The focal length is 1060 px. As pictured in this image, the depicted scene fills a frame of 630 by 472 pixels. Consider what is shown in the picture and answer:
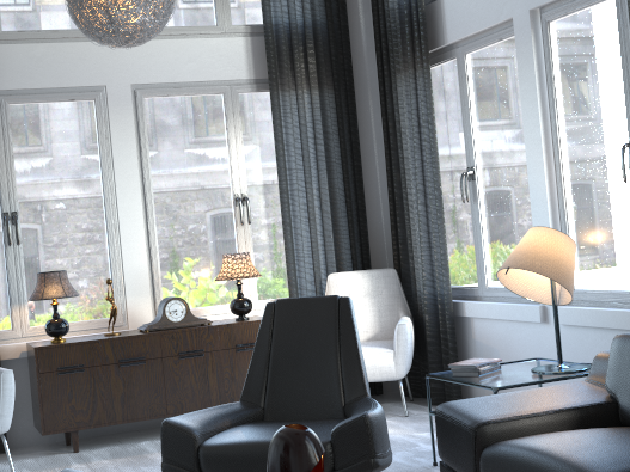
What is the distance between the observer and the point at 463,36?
594cm

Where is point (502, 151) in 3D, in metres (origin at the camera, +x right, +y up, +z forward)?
(1.01, 0.46, 5.78)

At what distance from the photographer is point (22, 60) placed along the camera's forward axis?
6.16 metres

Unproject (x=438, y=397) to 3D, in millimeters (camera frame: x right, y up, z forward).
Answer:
(720, -948, 6271)

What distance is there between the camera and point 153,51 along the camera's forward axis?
254 inches

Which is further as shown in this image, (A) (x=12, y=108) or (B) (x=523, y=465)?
(A) (x=12, y=108)

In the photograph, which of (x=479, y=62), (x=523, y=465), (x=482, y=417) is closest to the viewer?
(x=523, y=465)

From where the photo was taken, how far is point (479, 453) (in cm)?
357

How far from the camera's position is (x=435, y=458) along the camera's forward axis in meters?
4.73

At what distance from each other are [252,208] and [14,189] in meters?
1.48

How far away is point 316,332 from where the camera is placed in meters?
4.36

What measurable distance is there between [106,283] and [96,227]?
0.49 metres

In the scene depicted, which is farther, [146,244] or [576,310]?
[146,244]

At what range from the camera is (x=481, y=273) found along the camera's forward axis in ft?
19.8

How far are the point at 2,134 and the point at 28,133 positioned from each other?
150 millimetres

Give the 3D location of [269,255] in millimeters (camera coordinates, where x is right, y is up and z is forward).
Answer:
(-290, -121, 6712)

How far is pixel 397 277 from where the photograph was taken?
6.53 meters

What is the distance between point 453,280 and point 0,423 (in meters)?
2.75

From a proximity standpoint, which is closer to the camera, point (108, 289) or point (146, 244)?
point (108, 289)

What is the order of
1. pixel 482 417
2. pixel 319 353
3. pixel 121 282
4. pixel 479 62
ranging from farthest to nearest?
pixel 121 282 → pixel 479 62 → pixel 319 353 → pixel 482 417

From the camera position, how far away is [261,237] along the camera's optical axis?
22.0ft

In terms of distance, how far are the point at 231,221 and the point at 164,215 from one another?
1.42 feet

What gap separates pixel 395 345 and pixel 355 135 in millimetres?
1509
